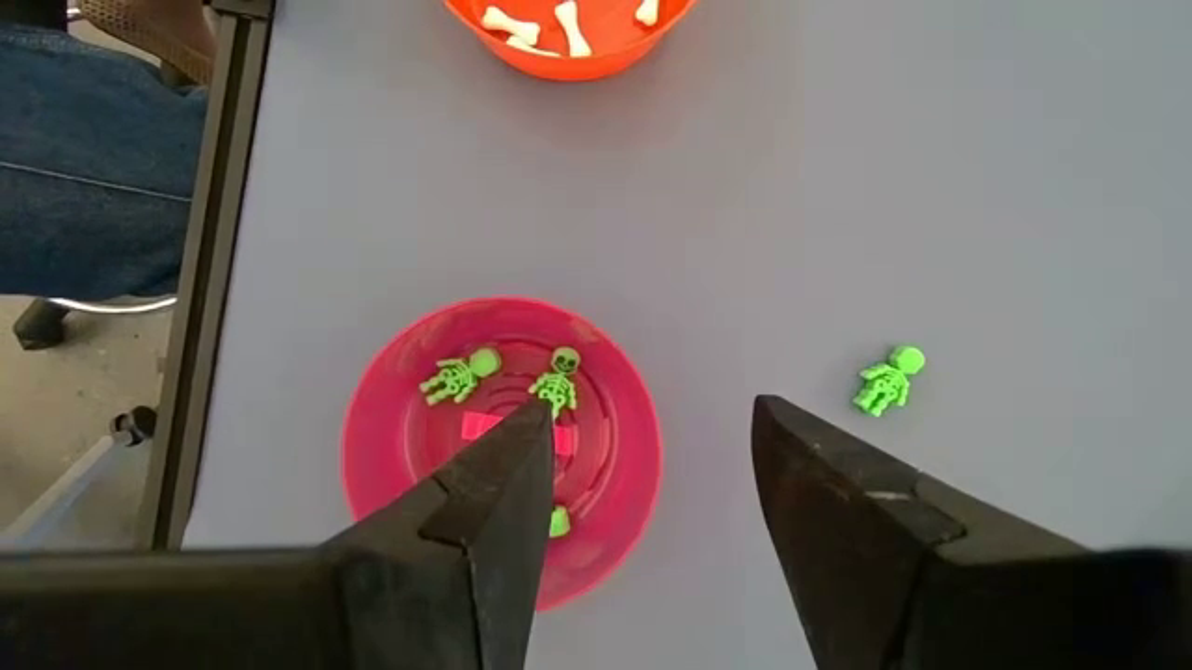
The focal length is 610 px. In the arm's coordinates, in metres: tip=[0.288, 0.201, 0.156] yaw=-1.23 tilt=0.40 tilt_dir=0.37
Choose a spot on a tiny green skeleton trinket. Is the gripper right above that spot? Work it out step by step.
Tiny green skeleton trinket: at (561, 384)
Where the gripper would land: (623, 392)
Error right in the picture: about -0.025 m
Error up in the picture: about 0.002 m
Picture right, in the arm's axes = (cos(yaw), sin(yaw)) = (cos(-1.23), sin(-1.23)) = (0.334, -0.942)
Picture up, in the arm's axes = (-sin(yaw), cos(yaw)) = (0.942, 0.334)
Move = error right * picture right + error up * picture up = -0.025 * (0.334, -0.942) + 0.002 * (0.942, 0.334) = (-0.006, 0.024) m
New position = tip + move = (0.288, 0.201) + (-0.006, 0.024) = (0.282, 0.225) m
Length of the move = sqrt((-0.006)^2 + 0.024^2) = 0.025 m
Lined up (within 0.02 m)? 0.025 >= 0.02, so no
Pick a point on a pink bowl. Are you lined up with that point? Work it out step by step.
Pink bowl: at (403, 436)
Where the gripper would land: (623, 392)
Error right in the picture: about -0.092 m
Error up in the picture: about -0.020 m
Picture right, in the arm's axes = (cos(yaw), sin(yaw)) = (cos(-1.23), sin(-1.23)) = (0.334, -0.942)
Picture up, in the arm's axes = (-sin(yaw), cos(yaw)) = (0.942, 0.334)
Move = error right * picture right + error up * picture up = -0.092 * (0.334, -0.942) + (-0.020) * (0.942, 0.334) = (-0.050, 0.080) m
New position = tip + move = (0.288, 0.201) + (-0.050, 0.080) = (0.238, 0.281) m
Length of the move = sqrt((-0.050)^2 + 0.080^2) = 0.094 m
Lined up (within 0.02 m)? 0.094 >= 0.02, so no
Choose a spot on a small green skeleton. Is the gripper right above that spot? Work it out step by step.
Small green skeleton: at (887, 378)
Where the gripper would land: (623, 392)
Error right in the picture: about 0.116 m
Error up in the picture: about 0.006 m
Picture right, in the arm's axes = (cos(yaw), sin(yaw)) = (cos(-1.23), sin(-1.23)) = (0.334, -0.942)
Picture up, in the arm's axes = (-sin(yaw), cos(yaw)) = (0.942, 0.334)
Move = error right * picture right + error up * picture up = 0.116 * (0.334, -0.942) + 0.006 * (0.942, 0.334) = (0.044, -0.107) m
New position = tip + move = (0.288, 0.201) + (0.044, -0.107) = (0.332, 0.094) m
Length of the move = sqrt(0.044^2 + (-0.107)^2) = 0.116 m
Lined up (within 0.02 m)? 0.116 >= 0.02, so no
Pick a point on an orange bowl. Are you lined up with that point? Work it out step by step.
Orange bowl: at (609, 26)
Where the gripper would land: (623, 392)
Error right in the picture: about -0.006 m
Error up in the picture: about 0.158 m
Picture right, in the arm's axes = (cos(yaw), sin(yaw)) = (cos(-1.23), sin(-1.23)) = (0.334, -0.942)
Picture up, in the arm's axes = (-sin(yaw), cos(yaw)) = (0.942, 0.334)
Move = error right * picture right + error up * picture up = -0.006 * (0.334, -0.942) + 0.158 * (0.942, 0.334) = (0.147, 0.058) m
New position = tip + move = (0.288, 0.201) + (0.147, 0.058) = (0.435, 0.259) m
Length of the move = sqrt(0.147^2 + 0.058^2) = 0.158 m
Lined up (within 0.02 m)? 0.158 >= 0.02, so no
